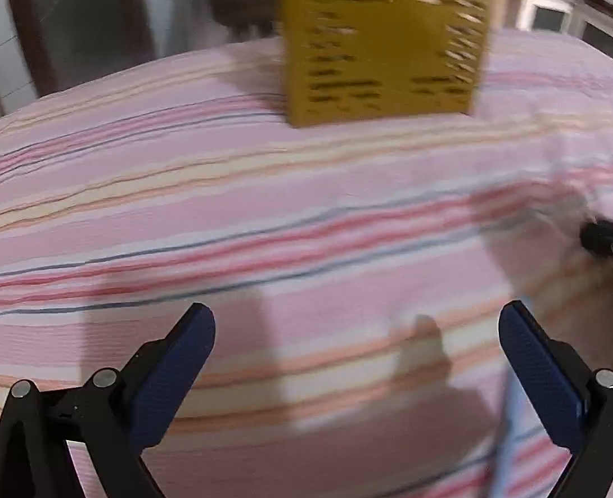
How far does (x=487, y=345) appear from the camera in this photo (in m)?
0.140

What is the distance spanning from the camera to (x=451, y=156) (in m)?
0.214

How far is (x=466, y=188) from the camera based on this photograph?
0.195m

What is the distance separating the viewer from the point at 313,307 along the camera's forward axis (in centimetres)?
16.0

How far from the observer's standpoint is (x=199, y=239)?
0.186 m

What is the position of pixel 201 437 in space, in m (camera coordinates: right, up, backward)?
(-0.047, -0.080, -0.127)

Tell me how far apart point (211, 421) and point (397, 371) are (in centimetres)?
8.3

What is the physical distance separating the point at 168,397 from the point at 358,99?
8.77 inches

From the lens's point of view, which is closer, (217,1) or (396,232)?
(396,232)

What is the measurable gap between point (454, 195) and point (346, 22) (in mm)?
129

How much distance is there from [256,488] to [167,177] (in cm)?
18.7

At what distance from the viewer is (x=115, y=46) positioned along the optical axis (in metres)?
1.159

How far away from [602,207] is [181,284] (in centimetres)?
27.3

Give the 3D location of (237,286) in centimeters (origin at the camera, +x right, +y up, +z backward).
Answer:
(-3.4, -1.9, -16.9)

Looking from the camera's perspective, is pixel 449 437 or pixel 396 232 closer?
pixel 449 437

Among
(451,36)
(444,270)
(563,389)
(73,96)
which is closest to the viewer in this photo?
(563,389)

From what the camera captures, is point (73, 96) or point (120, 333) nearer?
point (120, 333)

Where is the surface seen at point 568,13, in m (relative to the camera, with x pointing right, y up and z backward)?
(1.073, 0.973, -0.884)

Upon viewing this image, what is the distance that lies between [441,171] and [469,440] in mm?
160

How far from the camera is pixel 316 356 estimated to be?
5.77 inches

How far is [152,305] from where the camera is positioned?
16.4 centimetres

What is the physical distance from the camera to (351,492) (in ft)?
0.363

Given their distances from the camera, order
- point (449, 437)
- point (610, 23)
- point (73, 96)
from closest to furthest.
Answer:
point (449, 437), point (73, 96), point (610, 23)
